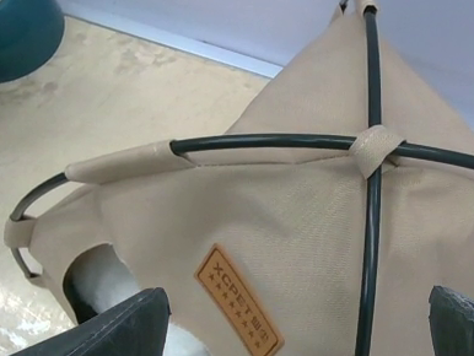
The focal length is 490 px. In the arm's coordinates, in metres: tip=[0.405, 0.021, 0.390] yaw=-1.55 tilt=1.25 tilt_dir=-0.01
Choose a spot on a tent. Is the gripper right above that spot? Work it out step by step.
Tent: pixel (305, 222)
Where the gripper would land: (283, 346)
Offset right in the image ~ 0.008 m
Offset up in the image ~ 0.052 m
Image right, in the arm's axes = (cos(yaw), sin(yaw)) = (cos(-1.55), sin(-1.55)) = (0.021, -1.000)
Image up, in the arm's axes = (-sin(yaw), cos(yaw)) = (1.000, 0.021)
Move = offset right * image right + offset up * image up = 0.008 * (0.021, -1.000) + 0.052 * (1.000, 0.021) = (0.052, -0.007) m
New position = tip + move = (0.405, 0.021) + (0.052, -0.007) = (0.457, 0.014) m
Distance to move = sqrt(0.052**2 + (-0.007)**2) = 0.052 m
Lined up (within 0.02 m)? 0.052 >= 0.02, so no
